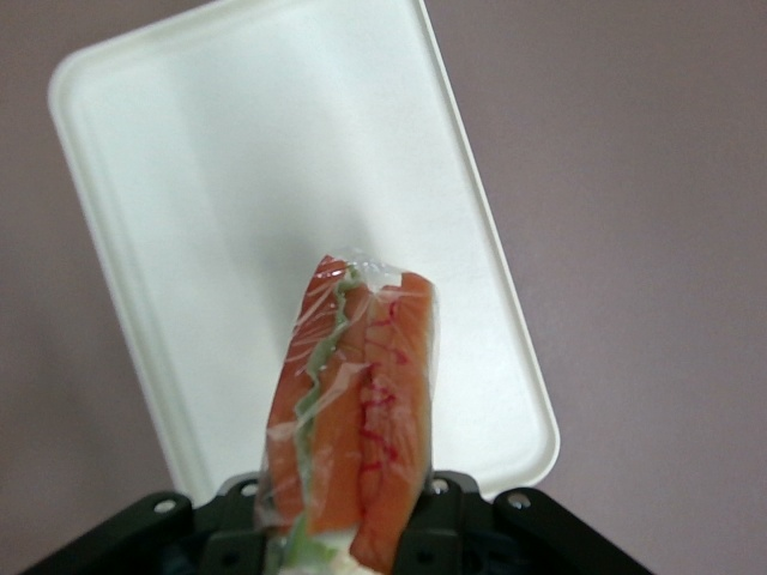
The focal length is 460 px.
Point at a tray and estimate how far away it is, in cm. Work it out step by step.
Position in the image: (246, 138)
Opposite edges: (121, 323), (487, 206)
Size in pixels = √((487 − 121)² + (323 − 206)²) = 384 px
Physical size ≈ 27.5 cm
Depth = focal length × physical size / size in pixels = 460 × 27.5 / 384 = 32.9 cm
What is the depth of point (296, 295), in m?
0.327
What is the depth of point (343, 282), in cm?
17.7
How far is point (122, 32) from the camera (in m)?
0.327
